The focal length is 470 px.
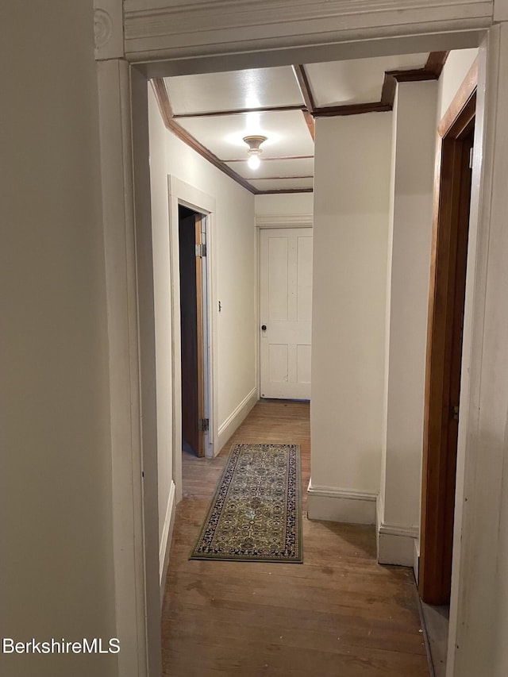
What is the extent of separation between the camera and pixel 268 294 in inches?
210

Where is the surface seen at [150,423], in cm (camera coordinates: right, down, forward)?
(-25, 21, 114)

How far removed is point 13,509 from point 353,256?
2.13 metres

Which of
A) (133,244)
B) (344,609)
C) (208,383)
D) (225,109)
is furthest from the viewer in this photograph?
(208,383)

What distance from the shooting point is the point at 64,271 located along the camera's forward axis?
3.41ft

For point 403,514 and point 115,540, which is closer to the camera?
point 115,540

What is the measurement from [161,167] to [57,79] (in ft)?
5.18

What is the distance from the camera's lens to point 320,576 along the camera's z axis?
92.2 inches

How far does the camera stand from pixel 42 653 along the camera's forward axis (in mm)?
1072

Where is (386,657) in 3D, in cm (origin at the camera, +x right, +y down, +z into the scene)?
(52, 125, 183)

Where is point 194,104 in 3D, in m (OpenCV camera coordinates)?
(-0.31, -1.22, 2.45)

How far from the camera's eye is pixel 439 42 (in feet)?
3.04

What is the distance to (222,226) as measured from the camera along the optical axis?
3.98 m

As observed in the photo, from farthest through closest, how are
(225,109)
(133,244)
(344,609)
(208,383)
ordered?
1. (208,383)
2. (225,109)
3. (344,609)
4. (133,244)

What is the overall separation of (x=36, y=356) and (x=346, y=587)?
1.93 meters

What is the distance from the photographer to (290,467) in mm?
3578

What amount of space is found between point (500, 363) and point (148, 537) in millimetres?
885

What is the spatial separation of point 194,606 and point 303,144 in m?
2.87

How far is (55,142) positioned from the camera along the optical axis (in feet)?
3.31

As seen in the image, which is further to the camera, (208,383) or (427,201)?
(208,383)

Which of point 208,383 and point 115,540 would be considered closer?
point 115,540

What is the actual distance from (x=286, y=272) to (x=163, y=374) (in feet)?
9.68

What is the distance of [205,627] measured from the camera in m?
1.99
